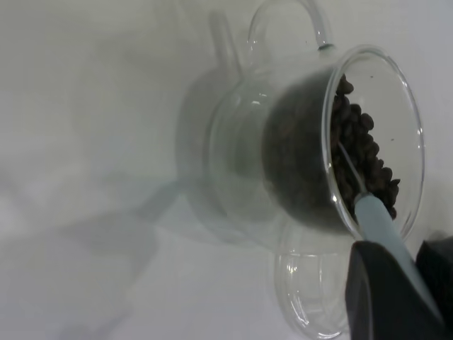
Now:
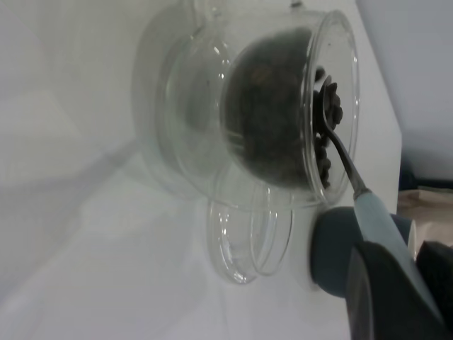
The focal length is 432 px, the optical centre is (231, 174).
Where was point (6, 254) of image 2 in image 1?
out of view
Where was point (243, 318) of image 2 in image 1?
out of view
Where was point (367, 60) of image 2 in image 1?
out of view
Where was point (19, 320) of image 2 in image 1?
out of view
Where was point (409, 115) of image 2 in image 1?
out of view
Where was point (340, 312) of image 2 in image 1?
out of view
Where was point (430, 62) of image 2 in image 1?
out of view
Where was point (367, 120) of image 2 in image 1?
out of view
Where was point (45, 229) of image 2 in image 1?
[105, 316]
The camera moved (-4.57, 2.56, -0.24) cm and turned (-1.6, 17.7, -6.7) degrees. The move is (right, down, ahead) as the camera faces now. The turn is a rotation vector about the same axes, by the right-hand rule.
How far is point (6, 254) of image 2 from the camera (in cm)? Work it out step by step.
Same point in image 1: out of view, so can't triangulate
Depth ≈ 15.4 cm
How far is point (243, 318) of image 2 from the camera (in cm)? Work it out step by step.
Same point in image 1: out of view, so can't triangulate
Depth ≈ 31.9 cm
